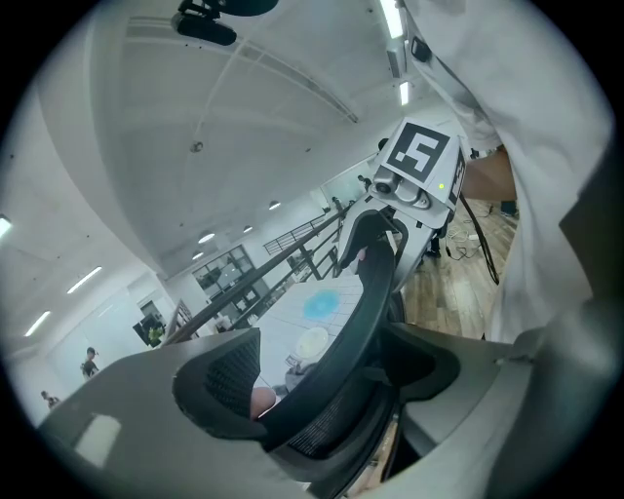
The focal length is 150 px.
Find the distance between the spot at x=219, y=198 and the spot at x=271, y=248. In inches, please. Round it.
147
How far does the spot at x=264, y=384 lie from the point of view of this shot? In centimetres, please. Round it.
44
